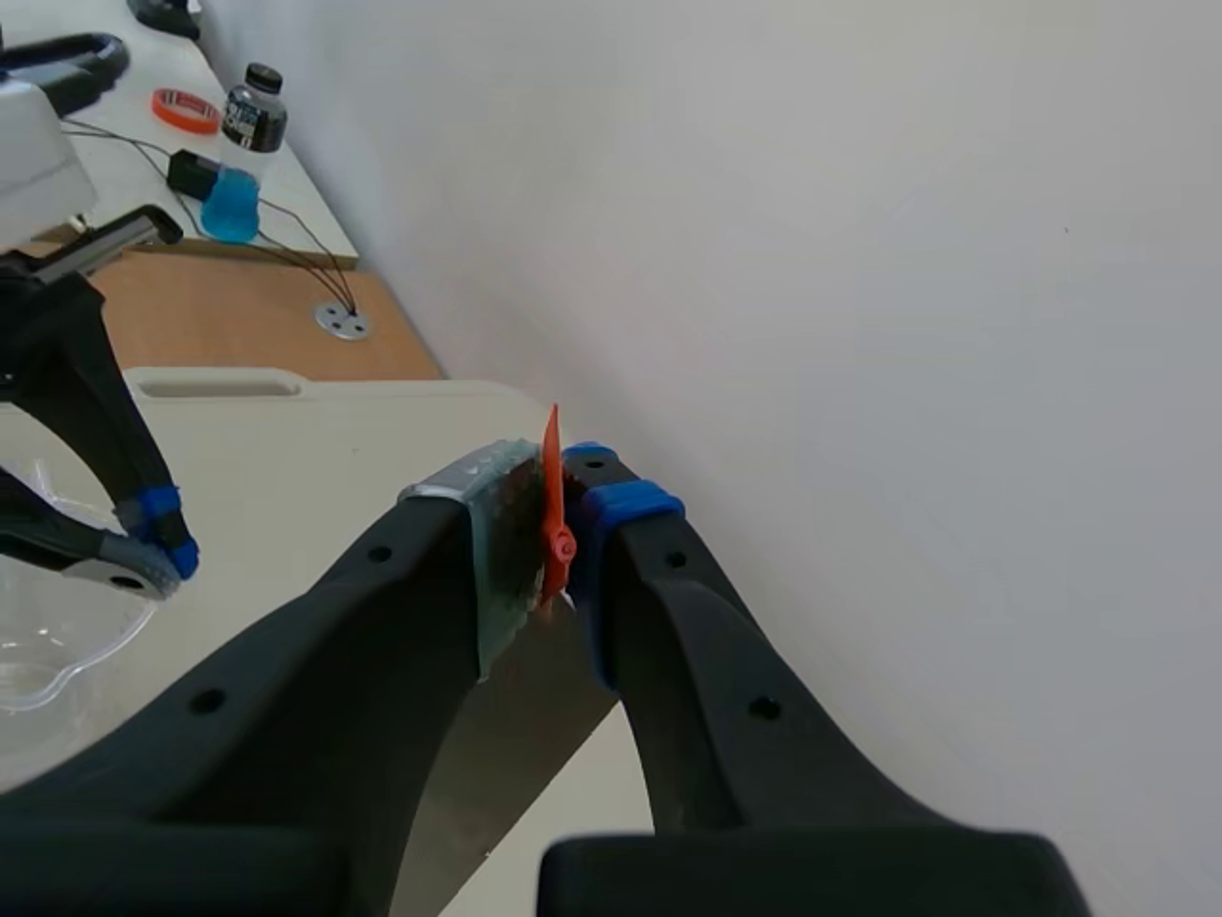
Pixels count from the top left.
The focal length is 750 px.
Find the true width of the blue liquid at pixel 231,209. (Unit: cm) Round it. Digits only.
6
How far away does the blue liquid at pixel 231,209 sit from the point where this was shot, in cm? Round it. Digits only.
96
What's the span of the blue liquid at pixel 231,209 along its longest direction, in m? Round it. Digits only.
0.09
